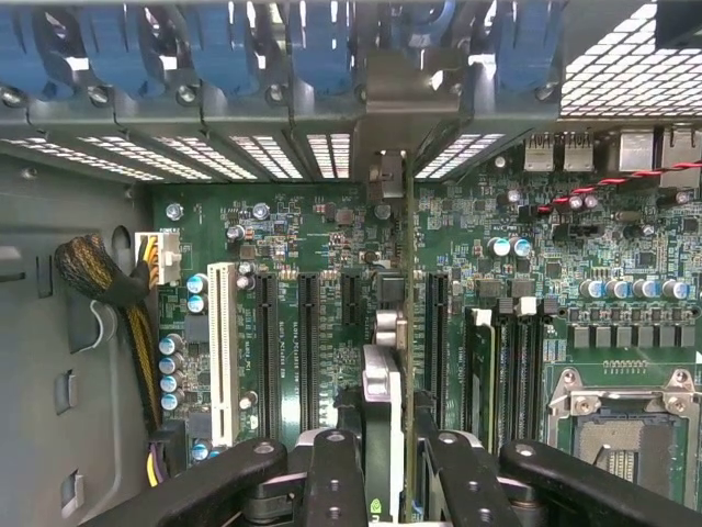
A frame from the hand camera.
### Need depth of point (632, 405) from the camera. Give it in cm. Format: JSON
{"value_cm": 21.3}

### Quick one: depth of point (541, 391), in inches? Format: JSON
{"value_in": 8.4}

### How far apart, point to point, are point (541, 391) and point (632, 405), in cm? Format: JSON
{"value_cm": 4.7}

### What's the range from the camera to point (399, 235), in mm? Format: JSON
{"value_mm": 210}

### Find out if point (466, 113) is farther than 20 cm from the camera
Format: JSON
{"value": false}

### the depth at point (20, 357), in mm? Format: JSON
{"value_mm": 134}

